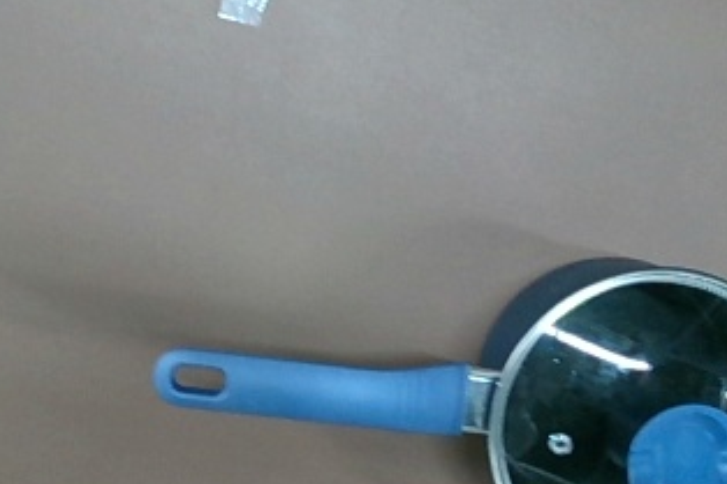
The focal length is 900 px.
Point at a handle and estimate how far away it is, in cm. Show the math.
Pixel: (413, 399)
Edges: (153, 382), (465, 400)
Size in pixels = sqrt((465 - 153)^2 + (400 - 382)^2) = 313 px
Real size ≈ 16.0 cm
Depth = focal length * real size / size in pixels = 900 * 16.0 / 313 = 46.0 cm
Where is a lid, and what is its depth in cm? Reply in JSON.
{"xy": [654, 431], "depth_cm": 41.5}
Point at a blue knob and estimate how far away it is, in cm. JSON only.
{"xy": [684, 466], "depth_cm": 41.9}
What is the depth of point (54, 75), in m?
0.526
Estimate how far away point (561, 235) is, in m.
0.534
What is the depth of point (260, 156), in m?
0.530
